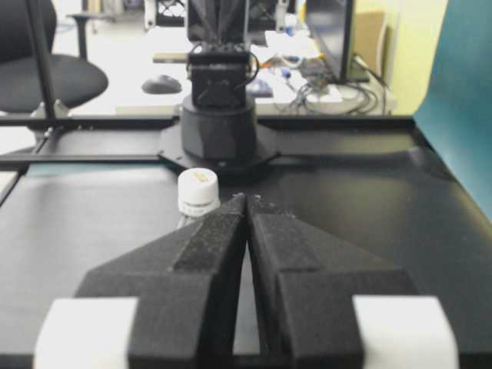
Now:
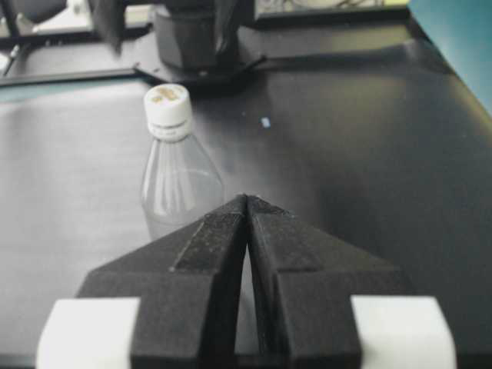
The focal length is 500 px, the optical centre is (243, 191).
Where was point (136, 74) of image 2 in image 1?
[160, 161]
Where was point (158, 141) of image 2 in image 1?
[186, 217]
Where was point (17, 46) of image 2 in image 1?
[51, 128]
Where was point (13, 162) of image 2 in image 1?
[38, 231]
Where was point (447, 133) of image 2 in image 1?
[448, 234]
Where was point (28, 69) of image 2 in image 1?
[59, 149]
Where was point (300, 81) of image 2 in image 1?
[311, 177]
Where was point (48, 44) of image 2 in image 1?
[80, 128]
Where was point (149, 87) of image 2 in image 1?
[172, 172]
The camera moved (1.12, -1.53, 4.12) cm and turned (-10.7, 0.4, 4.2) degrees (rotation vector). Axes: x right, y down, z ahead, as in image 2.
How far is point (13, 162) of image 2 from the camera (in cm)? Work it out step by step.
Same point in image 1: (38, 231)
Lens distortion: small
Without the rotation = (38, 231) rotated by (10.7, -0.4, -4.2) degrees = (34, 153)
Disparity in x = 34 - 13 = 21 px
Pixels from centre = 34 - 243 = -209 px
Depth = (focal length * move right - pixels from centre * move ahead) / disparity = (500 * 1.12 - (-209) * 4.12) / 21 = (560 - (-861.08)) / 21 = 1421.08 / 21 = 67.7 cm
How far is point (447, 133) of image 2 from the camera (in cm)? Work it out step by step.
Same point in image 1: (448, 234)
Lens distortion: small
Without the rotation = (448, 234) rotated by (10.7, -0.4, -4.2) degrees = (444, 125)
Disparity in y = 125 - 133 = -8 px, too small to triangulate
Estimated depth: about 63.0 cm
